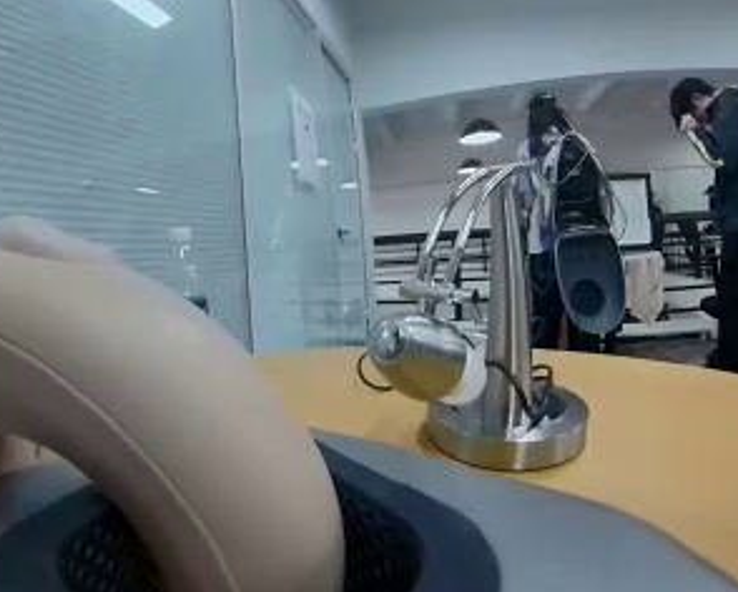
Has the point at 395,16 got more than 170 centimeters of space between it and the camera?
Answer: yes
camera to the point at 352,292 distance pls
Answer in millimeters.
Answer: 2732 millimeters
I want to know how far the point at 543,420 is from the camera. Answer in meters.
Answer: 0.316 meters
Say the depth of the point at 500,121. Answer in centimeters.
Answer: 486.8 centimeters
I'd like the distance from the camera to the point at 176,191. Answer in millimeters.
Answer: 873 millimeters
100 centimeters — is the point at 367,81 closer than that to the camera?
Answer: no
